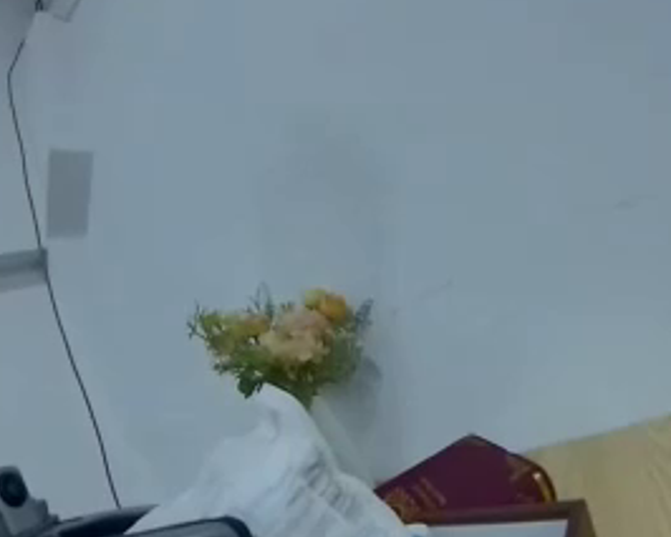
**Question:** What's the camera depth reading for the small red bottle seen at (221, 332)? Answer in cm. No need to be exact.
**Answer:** not in view

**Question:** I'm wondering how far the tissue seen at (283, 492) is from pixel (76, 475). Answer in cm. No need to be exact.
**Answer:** ~104 cm

